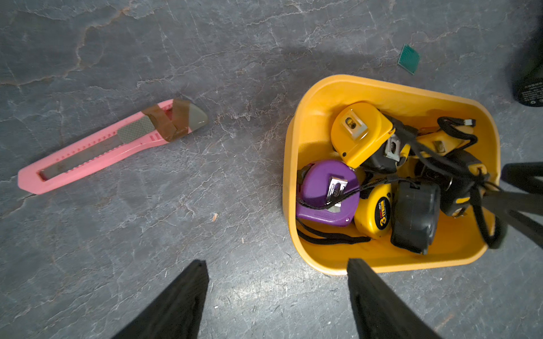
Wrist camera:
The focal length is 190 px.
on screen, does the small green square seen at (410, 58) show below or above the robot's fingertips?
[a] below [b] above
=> b
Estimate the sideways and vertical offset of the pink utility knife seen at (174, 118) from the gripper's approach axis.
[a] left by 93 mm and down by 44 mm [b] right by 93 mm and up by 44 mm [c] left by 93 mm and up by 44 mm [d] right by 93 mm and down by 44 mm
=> c
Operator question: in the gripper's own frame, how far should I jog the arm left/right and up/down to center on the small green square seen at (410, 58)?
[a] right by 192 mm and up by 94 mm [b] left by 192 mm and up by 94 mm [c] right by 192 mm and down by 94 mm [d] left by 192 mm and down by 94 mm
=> a
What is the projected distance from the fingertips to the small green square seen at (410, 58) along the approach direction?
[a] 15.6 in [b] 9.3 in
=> b
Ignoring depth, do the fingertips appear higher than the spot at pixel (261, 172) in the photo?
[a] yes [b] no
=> b
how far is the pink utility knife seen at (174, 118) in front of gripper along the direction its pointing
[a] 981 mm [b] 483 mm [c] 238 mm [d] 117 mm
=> d
